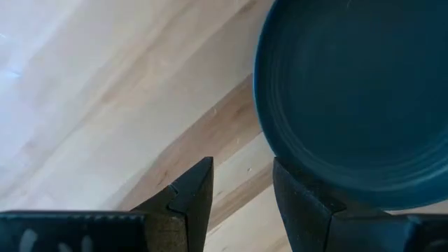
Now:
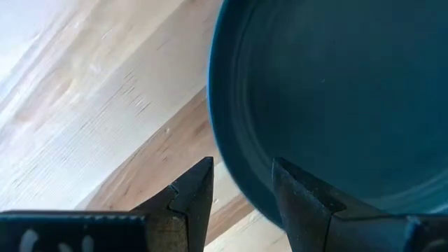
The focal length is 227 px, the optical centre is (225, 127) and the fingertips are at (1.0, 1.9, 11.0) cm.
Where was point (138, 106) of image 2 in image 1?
[194, 91]
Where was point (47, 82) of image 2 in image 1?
[129, 73]
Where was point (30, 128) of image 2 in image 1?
[109, 108]
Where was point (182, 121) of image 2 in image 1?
[227, 103]
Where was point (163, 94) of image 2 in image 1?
[214, 82]
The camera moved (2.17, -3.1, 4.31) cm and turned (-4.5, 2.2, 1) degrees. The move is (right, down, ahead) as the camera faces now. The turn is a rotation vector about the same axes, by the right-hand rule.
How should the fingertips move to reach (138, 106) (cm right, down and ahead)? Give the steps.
Same point in image 1: (194, 91)
Lens distortion: small
Without the rotation = (194, 91) rotated by (4.5, -2.2, -1) degrees = (184, 73)
Shift in x = 184 - 138 = 46 px
Pixels from centre = 184 - 225 = -41 px
Depth = (focal length × move right - pixels from centre × move ahead) / shift = (227 × 2.17 - (-41) × 4.31) / 46 = (492.59 - (-176.71)) / 46 = 669.3 / 46 = 14.5 cm
Right of the camera = (x - centre x) × depth / focal length = (138 - 225) × 14.5 / 227 = -5.6 cm
Down from the camera = (y - centre y) × depth / focal length = (106 - 127) × 14.5 / 227 = -1.3 cm
From the fingertips = (right, down, depth) - fingertips = (-5.6, -1.3, 14.5) - (1.0, 1.9, 11.0) = (-6.6, -3.2, 3.5) cm
Between the fingers? no
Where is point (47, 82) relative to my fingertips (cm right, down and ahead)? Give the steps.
Same point in image 1: (129, 73)
Lens distortion: small
Without the rotation = (129, 73) rotated by (4.5, -2.2, -1) degrees = (115, 54)
Shift in x = 115 - 47 = 68 px
Pixels from centre = 115 - 225 = -110 px
Depth = (focal length × move right - pixels from centre × move ahead) / shift = (227 × 2.17 - (-110) × 4.31) / 68 = (492.59 - (-474.1)) / 68 = 966.69 / 68 = 14.2 cm
Right of the camera ≈ -11.3 cm
Down from the camera ≈ -2.9 cm
From the fingertips = (right, down, depth) - fingertips = (-11.3, -2.9, 14.2) - (1.0, 1.9, 11.0) = (-12.3, -4.8, 3.2) cm
Between the fingers? no
